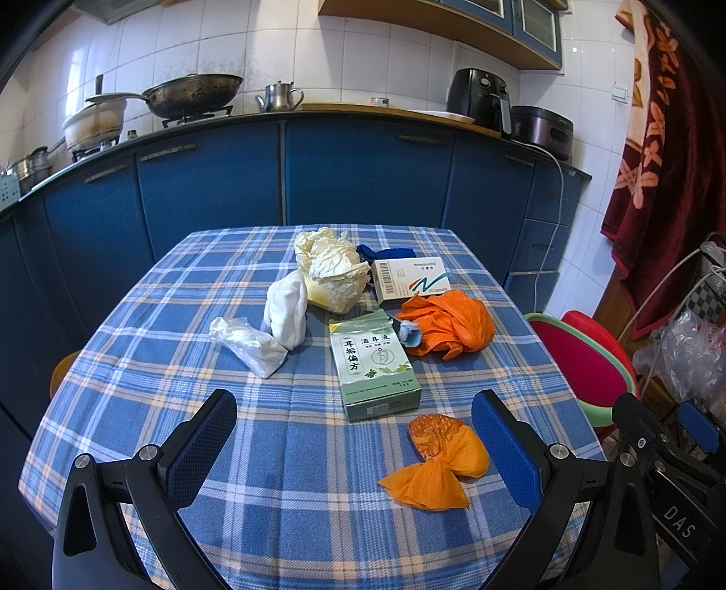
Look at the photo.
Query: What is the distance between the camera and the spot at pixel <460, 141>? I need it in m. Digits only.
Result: 0.664
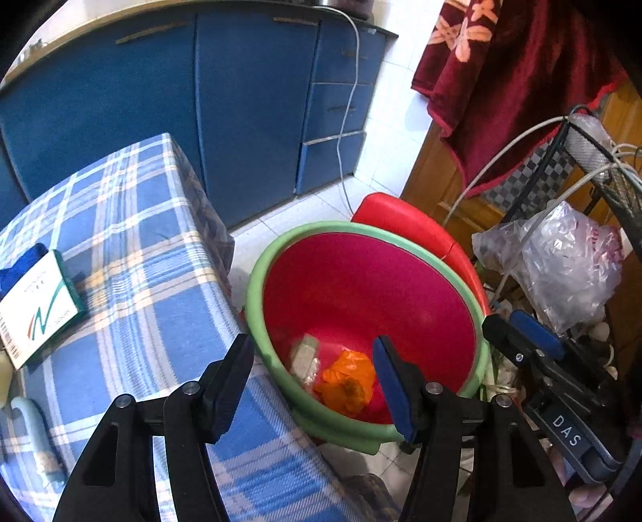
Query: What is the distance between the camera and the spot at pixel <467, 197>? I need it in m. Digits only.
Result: 0.689
